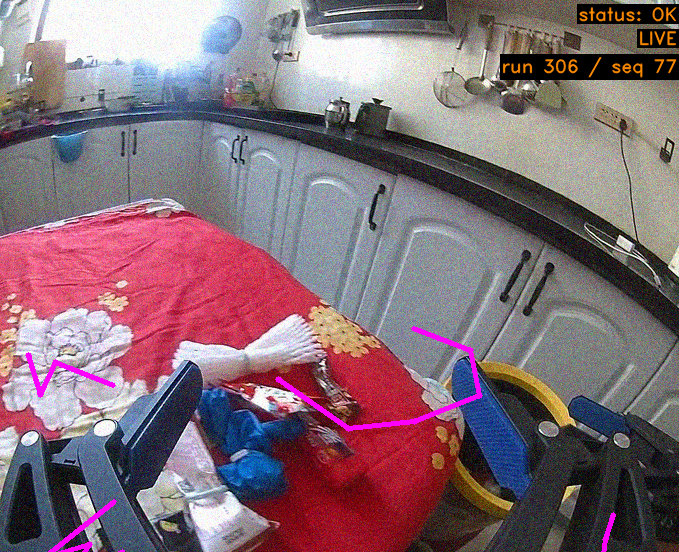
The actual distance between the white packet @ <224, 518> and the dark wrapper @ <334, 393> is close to 16 centimeters.
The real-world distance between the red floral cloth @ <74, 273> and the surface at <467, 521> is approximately 67 centimeters.
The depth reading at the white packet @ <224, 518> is 14 centimeters.
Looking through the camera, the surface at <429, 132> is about 119 centimeters away.
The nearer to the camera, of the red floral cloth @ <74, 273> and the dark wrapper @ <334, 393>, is the dark wrapper.
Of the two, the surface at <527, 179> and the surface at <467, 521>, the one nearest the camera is the surface at <467, 521>.
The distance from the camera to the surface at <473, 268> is 66 centimeters.
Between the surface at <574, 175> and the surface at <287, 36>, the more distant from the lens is the surface at <287, 36>.
